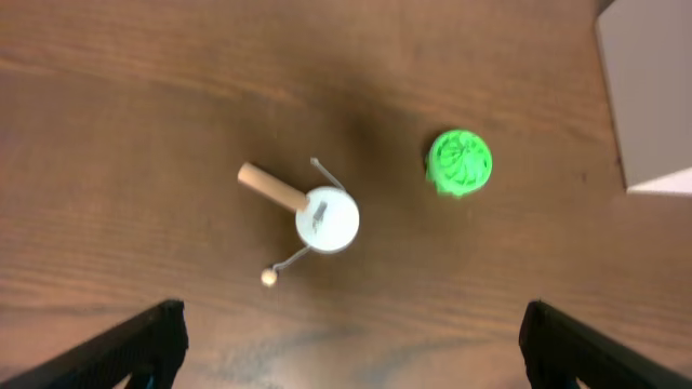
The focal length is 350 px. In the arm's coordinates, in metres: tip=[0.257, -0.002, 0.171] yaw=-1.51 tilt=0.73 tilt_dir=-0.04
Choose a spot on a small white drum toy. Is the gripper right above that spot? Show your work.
Small white drum toy: at (325, 209)
Going straight down, the gripper lands at: (325, 303)
Gap right in the picture ≈ -0.002 m
Gap up in the picture ≈ 0.071 m
Picture right, in the arm's axes = (cos(yaw), sin(yaw)) = (cos(-1.51), sin(-1.51)) = (0.061, -0.998)
Picture up, in the arm's axes = (-sin(yaw), cos(yaw)) = (0.998, 0.061)
Move = gap right × picture right + gap up × picture up = -0.002 × (0.061, -0.998) + 0.071 × (0.998, 0.061) = (0.071, 0.006) m
Goal = tip + move = (0.257, -0.002) + (0.071, 0.006) = (0.328, 0.004) m
Length of the move = √(0.071² + 0.006²) = 0.071 m
Lined up (within 0.02 m)? 0.071 ≥ 0.02, so no
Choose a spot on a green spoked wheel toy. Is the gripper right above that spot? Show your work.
Green spoked wheel toy: at (460, 158)
Going straight down, the gripper lands at: (325, 303)
Gap right in the picture ≈ 0.103 m
Gap up in the picture ≈ 0.112 m
Picture right, in the arm's axes = (cos(yaw), sin(yaw)) = (cos(-1.51), sin(-1.51)) = (0.061, -0.998)
Picture up, in the arm's axes = (-sin(yaw), cos(yaw)) = (0.998, 0.061)
Move = gap right × picture right + gap up × picture up = 0.103 × (0.061, -0.998) + 0.112 × (0.998, 0.061) = (0.118, -0.096) m
Goal = tip + move = (0.257, -0.002) + (0.118, -0.096) = (0.375, -0.098) m
Length of the move = √(0.118² + (-0.096)²) = 0.152 m
Lined up (within 0.02 m)? 0.152 ≥ 0.02, so no
